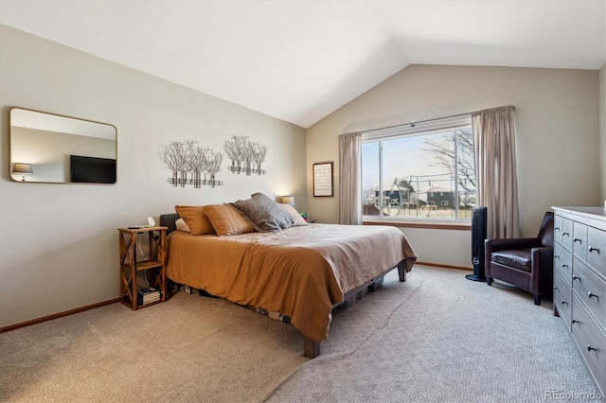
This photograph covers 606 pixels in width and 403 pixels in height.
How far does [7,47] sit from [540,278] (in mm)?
5151

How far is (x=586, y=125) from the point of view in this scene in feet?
10.4

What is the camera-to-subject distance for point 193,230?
3012 millimetres

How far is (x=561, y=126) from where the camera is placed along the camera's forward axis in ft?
10.8

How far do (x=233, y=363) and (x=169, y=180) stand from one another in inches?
95.5

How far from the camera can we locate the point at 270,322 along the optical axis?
2369 millimetres

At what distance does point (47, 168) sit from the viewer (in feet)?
8.14

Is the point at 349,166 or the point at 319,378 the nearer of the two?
the point at 319,378

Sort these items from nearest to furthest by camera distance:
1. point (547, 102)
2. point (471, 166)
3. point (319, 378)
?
point (319, 378) → point (547, 102) → point (471, 166)

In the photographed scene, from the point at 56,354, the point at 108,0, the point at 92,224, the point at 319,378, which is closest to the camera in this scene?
the point at 319,378

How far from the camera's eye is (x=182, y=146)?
11.5 feet

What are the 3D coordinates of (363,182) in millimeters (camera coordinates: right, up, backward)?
(1113, 359, -5055)

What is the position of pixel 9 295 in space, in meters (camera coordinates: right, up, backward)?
(-2.46, -0.79, -2.29)

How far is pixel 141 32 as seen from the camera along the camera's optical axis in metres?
2.61

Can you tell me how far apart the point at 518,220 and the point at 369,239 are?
226cm

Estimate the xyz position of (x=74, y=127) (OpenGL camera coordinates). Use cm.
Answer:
(-219, 71, -262)

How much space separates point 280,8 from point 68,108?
227 cm

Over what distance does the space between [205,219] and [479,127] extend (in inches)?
150

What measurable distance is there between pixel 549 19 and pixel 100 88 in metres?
4.28

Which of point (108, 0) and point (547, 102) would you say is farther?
point (547, 102)

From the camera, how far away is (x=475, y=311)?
99.3 inches

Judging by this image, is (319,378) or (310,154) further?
(310,154)

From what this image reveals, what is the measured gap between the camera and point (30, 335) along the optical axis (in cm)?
219
